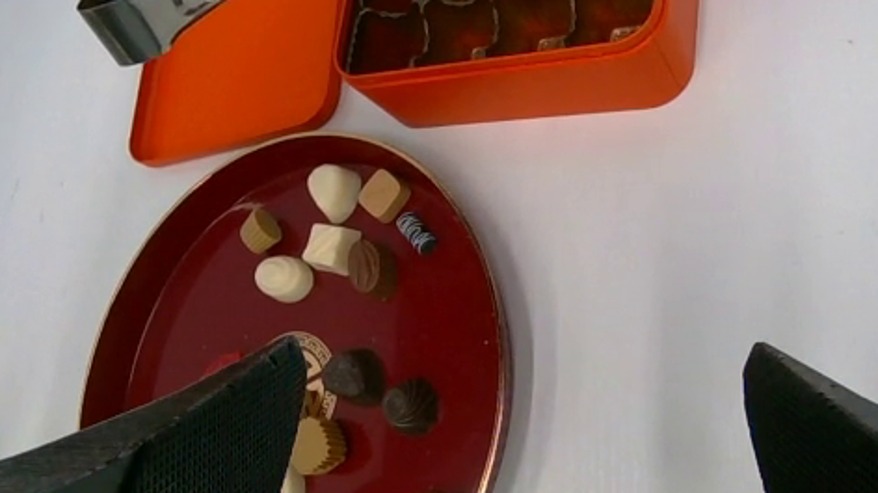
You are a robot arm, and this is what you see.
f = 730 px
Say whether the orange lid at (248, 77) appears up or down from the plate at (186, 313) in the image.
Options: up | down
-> up
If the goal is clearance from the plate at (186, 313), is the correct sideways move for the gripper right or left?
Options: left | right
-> right
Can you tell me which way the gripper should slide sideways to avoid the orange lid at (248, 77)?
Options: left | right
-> right
